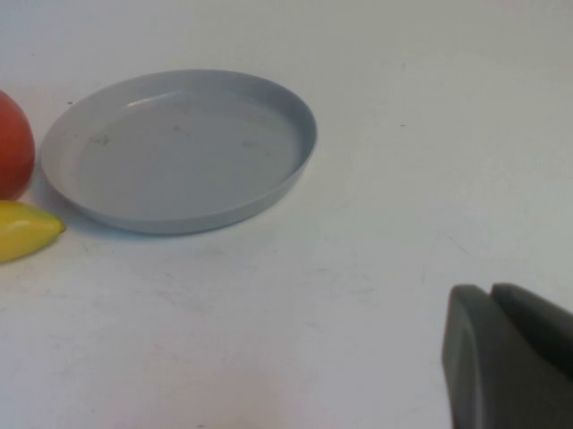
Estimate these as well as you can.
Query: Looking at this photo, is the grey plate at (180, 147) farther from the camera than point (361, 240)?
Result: yes
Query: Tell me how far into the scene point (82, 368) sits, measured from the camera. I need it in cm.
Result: about 25.4 centimeters
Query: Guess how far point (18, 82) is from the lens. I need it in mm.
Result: about 457 millimeters
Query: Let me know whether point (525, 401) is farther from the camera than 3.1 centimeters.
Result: yes
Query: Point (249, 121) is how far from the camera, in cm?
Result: about 40.7 centimeters
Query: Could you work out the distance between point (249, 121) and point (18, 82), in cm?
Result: about 20.7 centimeters
